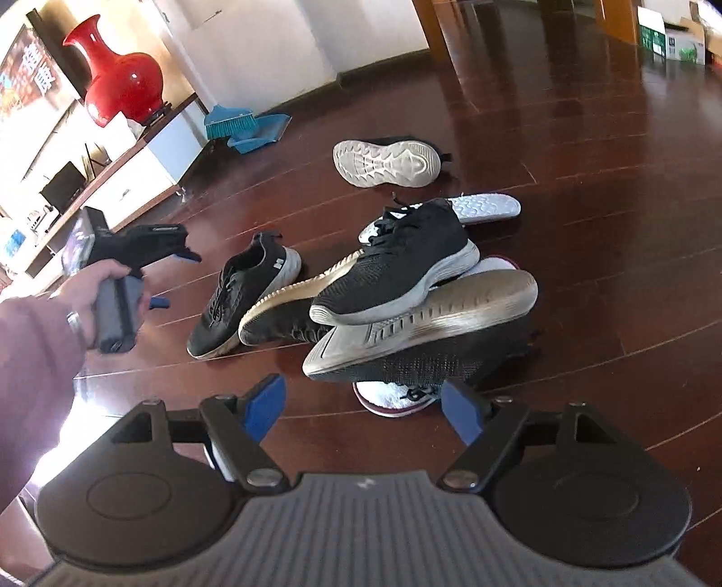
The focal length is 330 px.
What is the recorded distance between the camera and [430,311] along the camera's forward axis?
1.053ft

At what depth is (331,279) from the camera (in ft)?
1.409

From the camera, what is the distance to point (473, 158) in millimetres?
622

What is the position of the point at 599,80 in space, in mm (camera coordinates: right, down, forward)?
(743, -687, 669)

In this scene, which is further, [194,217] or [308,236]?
[194,217]

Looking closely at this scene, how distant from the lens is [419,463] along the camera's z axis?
339 millimetres

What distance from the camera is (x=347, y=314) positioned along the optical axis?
0.998ft

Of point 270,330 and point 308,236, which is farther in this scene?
point 308,236

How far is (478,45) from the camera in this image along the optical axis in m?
1.145

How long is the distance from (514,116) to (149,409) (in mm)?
879

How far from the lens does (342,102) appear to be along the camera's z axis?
1.127m

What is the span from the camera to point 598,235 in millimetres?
407

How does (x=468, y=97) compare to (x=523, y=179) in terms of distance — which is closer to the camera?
(x=523, y=179)

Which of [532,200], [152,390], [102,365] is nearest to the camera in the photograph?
[532,200]

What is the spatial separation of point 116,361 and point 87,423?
202 millimetres

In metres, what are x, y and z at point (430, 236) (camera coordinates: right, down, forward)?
(0.078, -0.072, 0.369)

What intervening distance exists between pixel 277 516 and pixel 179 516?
0.71 inches

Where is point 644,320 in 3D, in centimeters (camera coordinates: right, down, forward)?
(35.9, 2.6, 31.1)

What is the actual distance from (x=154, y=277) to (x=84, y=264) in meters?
0.669

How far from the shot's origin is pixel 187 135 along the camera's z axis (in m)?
1.132

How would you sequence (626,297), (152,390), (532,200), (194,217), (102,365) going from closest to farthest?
(626,297), (532,200), (152,390), (102,365), (194,217)

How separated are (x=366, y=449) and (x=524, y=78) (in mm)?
1096

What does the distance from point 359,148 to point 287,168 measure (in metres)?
0.359
